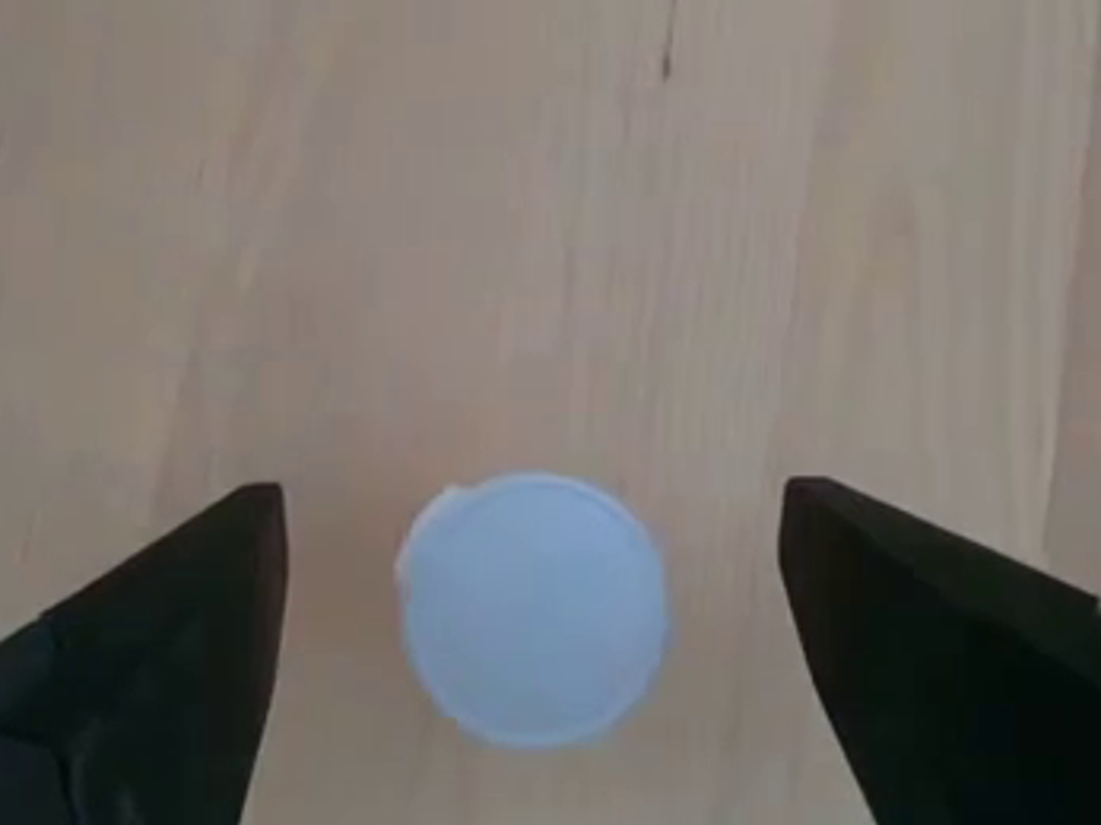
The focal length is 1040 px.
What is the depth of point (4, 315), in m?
0.164
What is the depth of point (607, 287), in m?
0.168
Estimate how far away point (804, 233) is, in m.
0.171
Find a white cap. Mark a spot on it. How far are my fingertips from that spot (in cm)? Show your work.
Where the fingertips would meet: at (560, 538), depth ≈ 10.9 cm
White cap: at (531, 607), depth ≈ 10.1 cm
Ahead = object depth - fingertip depth = 10.1 - 10.9 = -0.8 cm
Right of the fingertips ≈ -0.4 cm
Down from the fingertips ≈ 0.6 cm
Total distance = √(ahead² + right² + down²) = √((-0.8)² + (-0.4)² + 0.6²) = 1.1 cm
